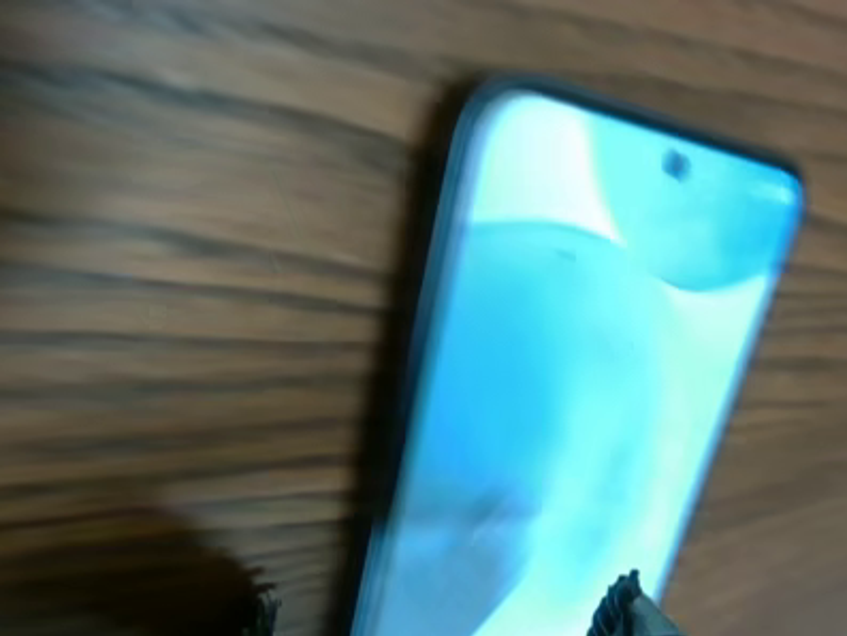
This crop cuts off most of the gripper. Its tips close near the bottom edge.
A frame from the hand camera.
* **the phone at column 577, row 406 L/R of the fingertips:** right
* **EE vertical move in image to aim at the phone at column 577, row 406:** up
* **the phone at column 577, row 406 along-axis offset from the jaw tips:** 0.8 inches
